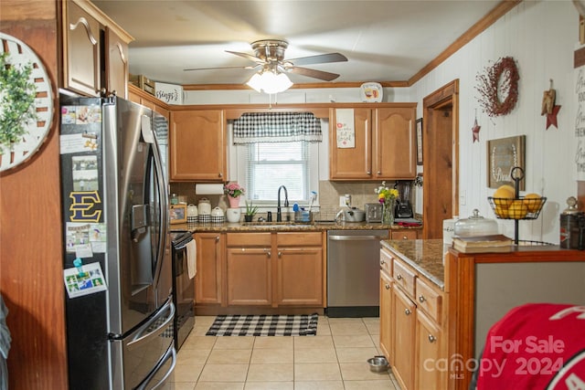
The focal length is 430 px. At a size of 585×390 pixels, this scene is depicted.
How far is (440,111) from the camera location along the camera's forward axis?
13.6 ft

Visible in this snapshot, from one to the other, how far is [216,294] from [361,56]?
2710mm

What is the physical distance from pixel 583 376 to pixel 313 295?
336cm

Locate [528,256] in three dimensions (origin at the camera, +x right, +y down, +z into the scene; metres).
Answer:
(0.98, 0.25, 1.77)

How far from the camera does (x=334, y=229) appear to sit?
4.26 metres

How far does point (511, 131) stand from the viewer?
2625 mm

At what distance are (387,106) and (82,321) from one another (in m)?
3.58

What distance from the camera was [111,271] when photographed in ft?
6.64

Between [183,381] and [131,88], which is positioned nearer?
[183,381]

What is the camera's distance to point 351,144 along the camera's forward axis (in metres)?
4.61

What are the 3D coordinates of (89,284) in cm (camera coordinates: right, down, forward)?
(-96, 42, 202)

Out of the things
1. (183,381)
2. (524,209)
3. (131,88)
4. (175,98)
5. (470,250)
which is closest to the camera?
(470,250)

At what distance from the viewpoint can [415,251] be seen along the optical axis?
2.72m

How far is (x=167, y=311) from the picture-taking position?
2586 millimetres

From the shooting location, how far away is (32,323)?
2014 millimetres

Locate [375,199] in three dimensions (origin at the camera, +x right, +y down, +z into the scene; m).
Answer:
(0.95, 0.05, 4.91)

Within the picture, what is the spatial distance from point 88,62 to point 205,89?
2680 millimetres

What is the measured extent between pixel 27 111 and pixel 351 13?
6.60 ft

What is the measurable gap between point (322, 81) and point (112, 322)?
138 inches

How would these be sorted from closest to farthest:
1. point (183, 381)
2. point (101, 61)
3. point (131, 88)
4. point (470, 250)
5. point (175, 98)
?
point (470, 250)
point (101, 61)
point (183, 381)
point (131, 88)
point (175, 98)

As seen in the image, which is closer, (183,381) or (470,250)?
(470,250)

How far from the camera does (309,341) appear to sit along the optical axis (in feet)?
12.1

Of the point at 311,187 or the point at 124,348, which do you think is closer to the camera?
the point at 124,348
